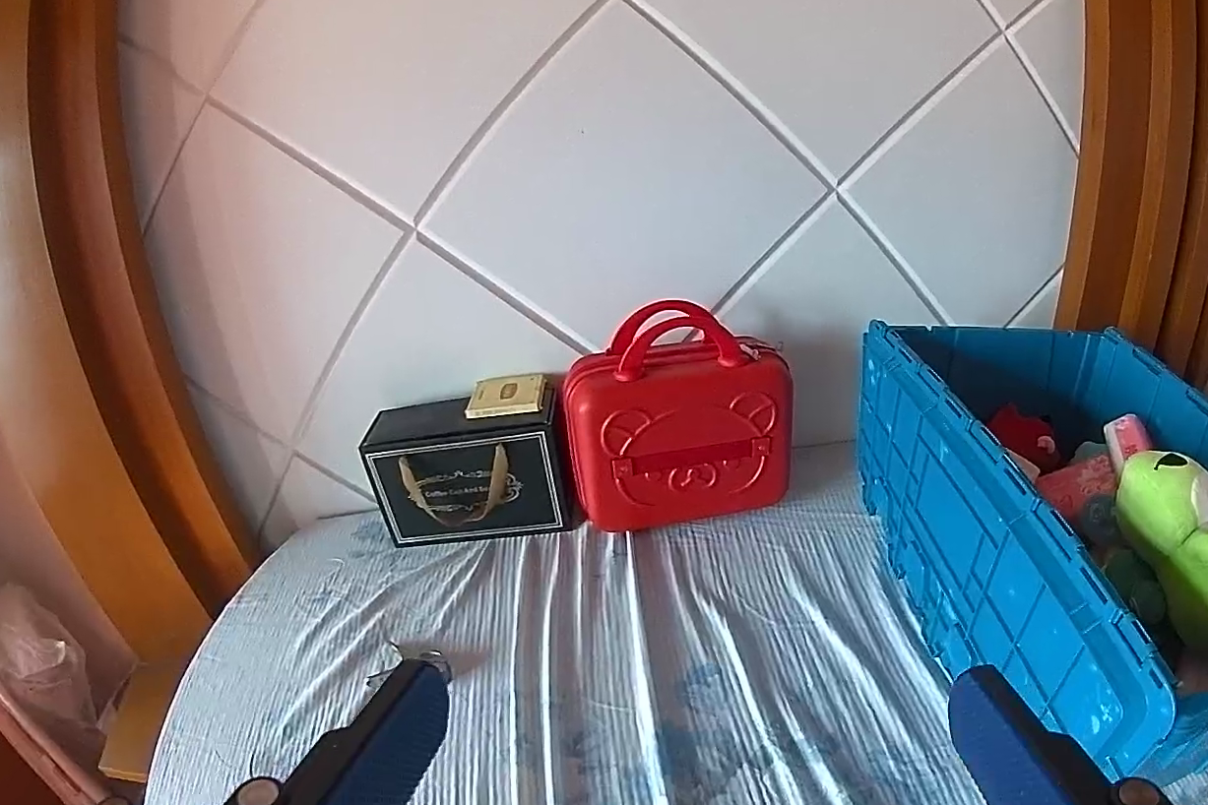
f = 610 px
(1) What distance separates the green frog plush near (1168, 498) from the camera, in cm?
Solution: 39.4 centimeters.
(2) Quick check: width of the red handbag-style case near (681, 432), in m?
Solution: 0.288 meters.
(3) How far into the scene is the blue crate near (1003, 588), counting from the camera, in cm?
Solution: 42.0 centimeters.
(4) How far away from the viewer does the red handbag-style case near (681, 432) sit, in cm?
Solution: 75.9 centimeters.
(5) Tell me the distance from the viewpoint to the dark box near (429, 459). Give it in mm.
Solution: 753 millimeters.
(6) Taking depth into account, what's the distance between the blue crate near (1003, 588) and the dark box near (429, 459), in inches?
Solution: 27.1 inches.
